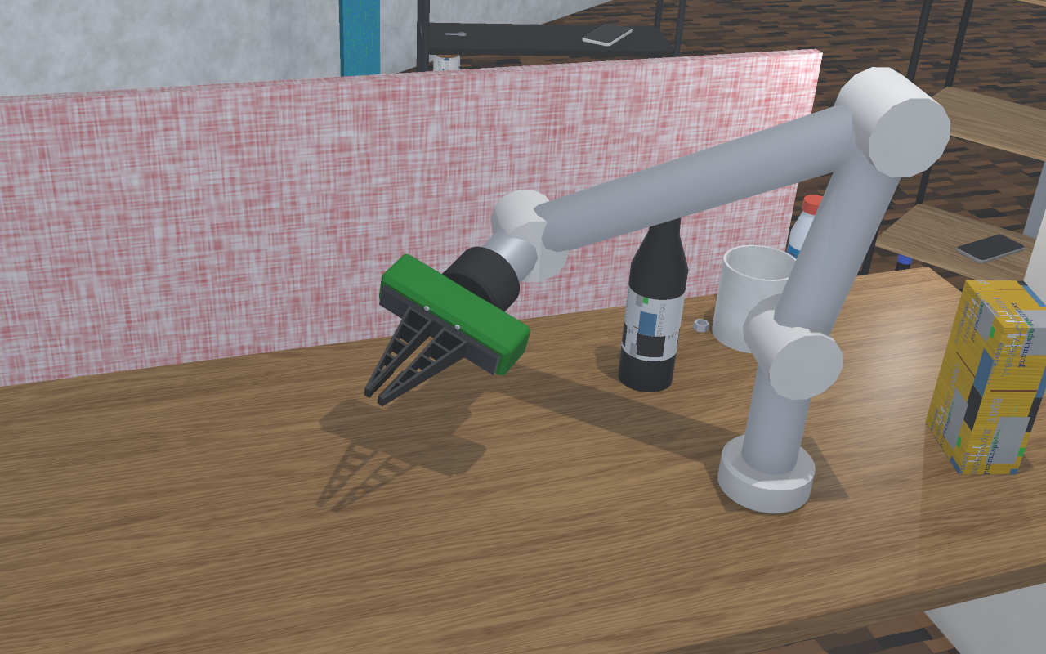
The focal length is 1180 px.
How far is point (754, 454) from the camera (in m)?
1.108
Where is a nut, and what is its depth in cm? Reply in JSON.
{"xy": [701, 325], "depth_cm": 139.1}
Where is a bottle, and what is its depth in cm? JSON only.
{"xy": [654, 310], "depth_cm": 122.7}
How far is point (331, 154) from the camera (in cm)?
158.4
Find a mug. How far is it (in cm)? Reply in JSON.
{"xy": [747, 288], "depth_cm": 132.3}
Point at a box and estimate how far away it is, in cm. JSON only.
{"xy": [990, 378], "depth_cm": 112.4}
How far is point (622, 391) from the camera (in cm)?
127.8
